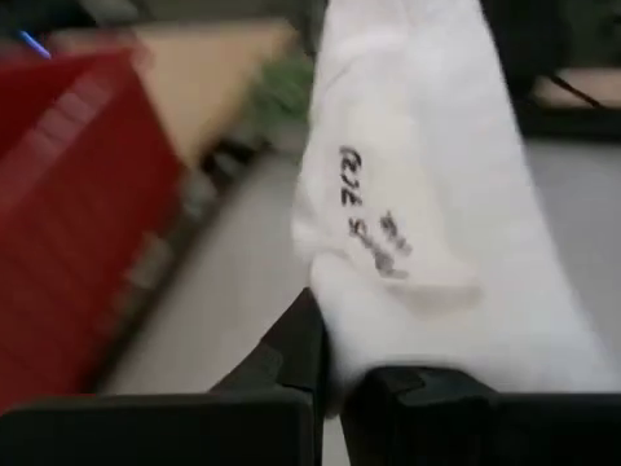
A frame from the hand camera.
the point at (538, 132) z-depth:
62.0 cm.
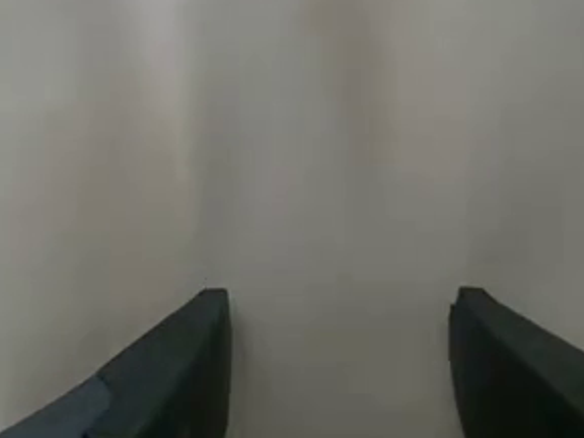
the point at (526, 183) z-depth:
11.7 cm.
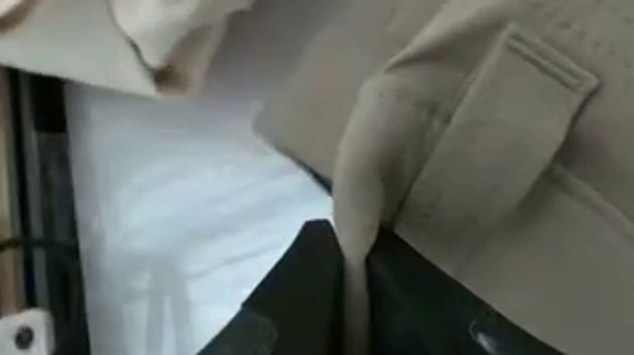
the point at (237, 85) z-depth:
26.1 cm.
